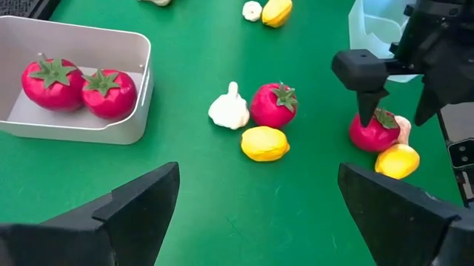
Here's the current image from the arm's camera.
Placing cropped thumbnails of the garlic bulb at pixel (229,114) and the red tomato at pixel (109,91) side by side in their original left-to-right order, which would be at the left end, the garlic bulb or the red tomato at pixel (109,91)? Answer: the red tomato
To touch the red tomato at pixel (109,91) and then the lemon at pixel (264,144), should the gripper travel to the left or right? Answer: right
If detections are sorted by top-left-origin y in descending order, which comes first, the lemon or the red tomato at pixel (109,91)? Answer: the lemon
